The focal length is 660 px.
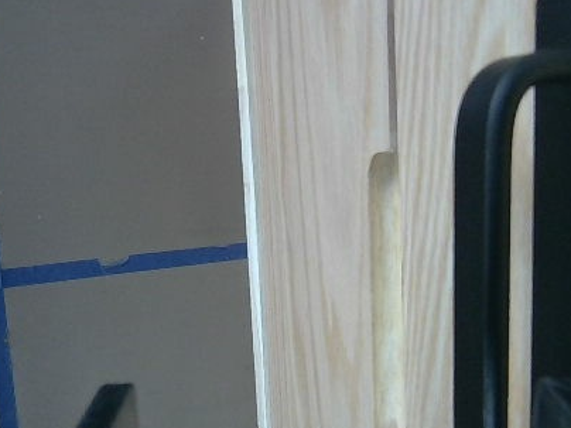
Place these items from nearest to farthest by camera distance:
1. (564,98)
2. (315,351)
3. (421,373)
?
(564,98) < (421,373) < (315,351)

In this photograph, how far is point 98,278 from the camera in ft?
1.159

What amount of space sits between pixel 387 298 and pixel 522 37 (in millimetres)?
112

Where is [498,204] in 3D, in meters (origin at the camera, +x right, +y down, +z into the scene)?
(0.046, -0.002, 0.142)

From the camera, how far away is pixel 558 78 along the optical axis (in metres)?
0.147

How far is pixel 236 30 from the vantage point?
367 mm

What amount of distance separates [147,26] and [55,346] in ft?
0.578

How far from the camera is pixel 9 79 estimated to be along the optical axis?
33.1cm

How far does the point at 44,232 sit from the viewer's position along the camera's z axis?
13.45 inches

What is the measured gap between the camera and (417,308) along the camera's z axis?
225 mm

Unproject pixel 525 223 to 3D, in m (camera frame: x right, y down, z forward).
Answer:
(0.062, 0.003, 0.172)

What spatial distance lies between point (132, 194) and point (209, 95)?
69 millimetres

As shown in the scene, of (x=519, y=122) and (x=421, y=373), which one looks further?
(x=421, y=373)

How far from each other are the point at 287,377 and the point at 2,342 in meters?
0.148

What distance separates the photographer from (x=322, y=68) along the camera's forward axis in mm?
277

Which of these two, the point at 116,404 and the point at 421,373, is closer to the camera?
the point at 116,404

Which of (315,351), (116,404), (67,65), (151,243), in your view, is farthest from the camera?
(151,243)

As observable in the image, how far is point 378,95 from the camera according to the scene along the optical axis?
23.8 cm

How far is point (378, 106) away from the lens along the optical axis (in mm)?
238

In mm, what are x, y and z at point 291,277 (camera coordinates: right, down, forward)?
(3, 32, 328)

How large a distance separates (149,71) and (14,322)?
0.149 m

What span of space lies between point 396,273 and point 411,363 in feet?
0.114

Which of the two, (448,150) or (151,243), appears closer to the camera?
(448,150)
